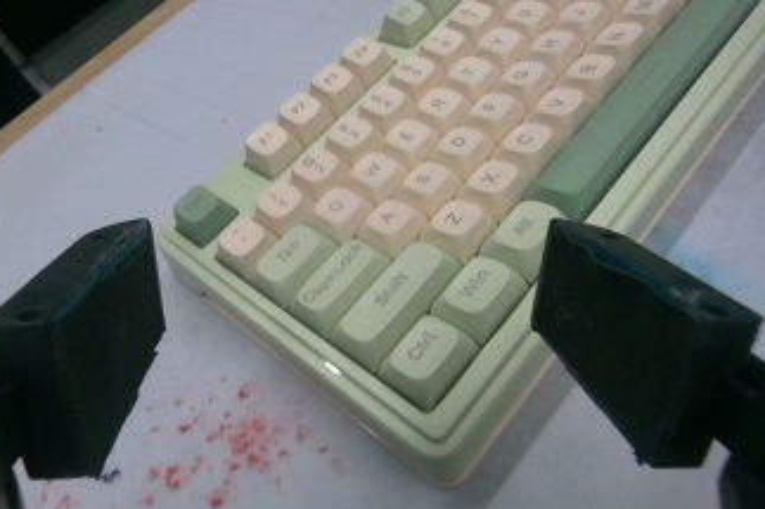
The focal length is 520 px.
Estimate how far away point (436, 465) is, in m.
0.13
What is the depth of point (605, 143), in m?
0.15
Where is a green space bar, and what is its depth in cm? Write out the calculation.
Pixel: (593, 159)
Opposite edges: (620, 82), (664, 118)
Size in pixels = sqrt((664 - 620)^2 + (118 - 82)^2) = 57 px
True size: about 1.8 cm
Distance from the camera = focal length * true size / size in pixels = 520 * 1.8 / 57 = 16.4 cm
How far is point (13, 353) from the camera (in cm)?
7.1
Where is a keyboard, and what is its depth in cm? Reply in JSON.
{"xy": [505, 114], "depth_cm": 17.3}
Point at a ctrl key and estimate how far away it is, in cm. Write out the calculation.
Pixel: (432, 356)
Opposite edges: (401, 394), (453, 327)
Size in pixels = sqrt((453 - 401)^2 + (394 - 327)^2) = 85 px
True size: about 2.2 cm
Distance from the camera = focal length * true size / size in pixels = 520 * 2.2 / 85 = 13.5 cm
